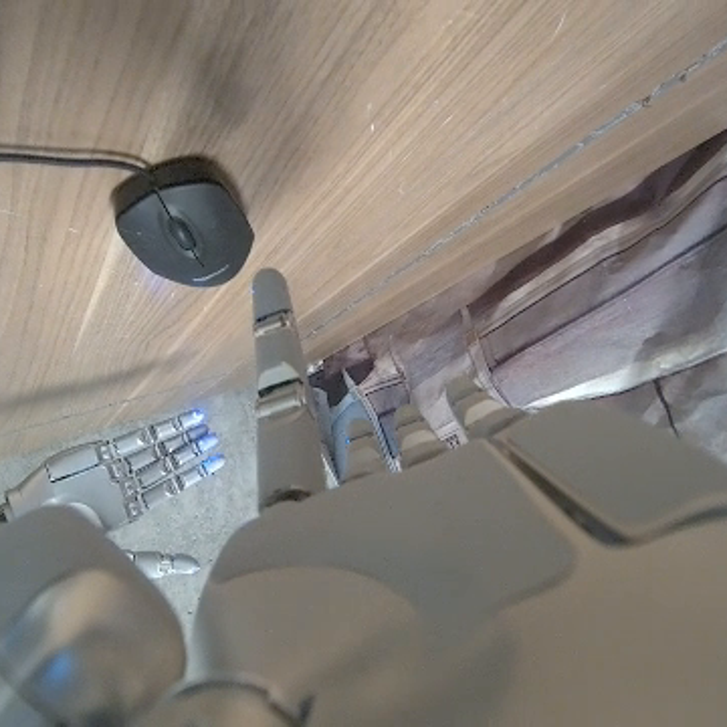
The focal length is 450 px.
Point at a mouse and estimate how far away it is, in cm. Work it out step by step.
Location: (182, 225)
Endpoints: (133, 252), (236, 200)
Span in pixels = √((236 - 133)² + (252 - 200)²) = 115 px
Physical span ≈ 5.6 cm
Distance = focal length × physical span / span in pixels = 450 × 5.6 / 115 = 21.9 cm
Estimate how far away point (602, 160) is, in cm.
44.2
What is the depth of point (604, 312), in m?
0.602
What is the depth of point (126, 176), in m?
0.204
